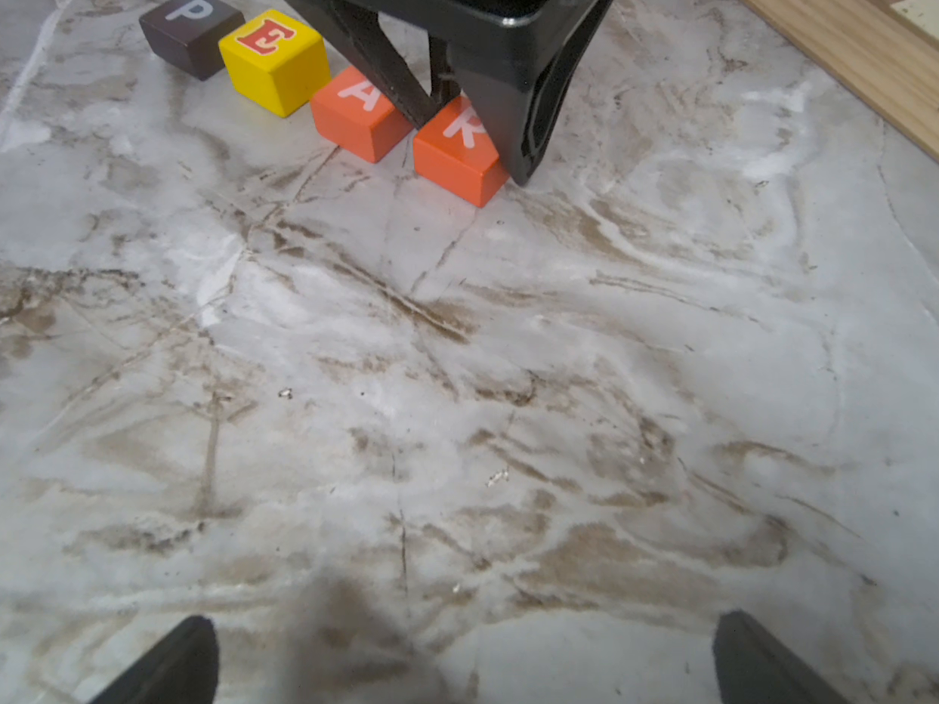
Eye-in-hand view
**Question:** How far is the orange block at pixel column 455, row 155 from the end of the gripper fingers?
**Answer:** 13.9 centimeters.

**Question:** Right or left: which way to slide the gripper toward the yellow block at pixel column 274, row 50?
**Answer:** Left.

**Question:** how far in front of the tool tip is the yellow block at pixel column 274, row 50, along the approach
**Answer:** 15.7 centimeters.

**Question:** In the gripper's own coordinates, how far up or down is the yellow block at pixel column 274, row 50 from its approach axis?
**Answer:** 9.7 centimeters up.

